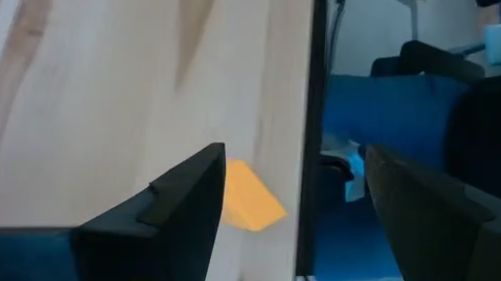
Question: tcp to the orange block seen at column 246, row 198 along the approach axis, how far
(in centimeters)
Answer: 10.9 cm.

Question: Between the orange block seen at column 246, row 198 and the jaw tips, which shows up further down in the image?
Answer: The orange block seen at column 246, row 198.

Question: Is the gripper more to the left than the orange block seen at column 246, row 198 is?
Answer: Nope.

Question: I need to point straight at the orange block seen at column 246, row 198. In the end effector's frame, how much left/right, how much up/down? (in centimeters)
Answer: Left 2.8 cm, then down 9.5 cm.

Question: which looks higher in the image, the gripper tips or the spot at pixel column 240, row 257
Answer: The gripper tips.

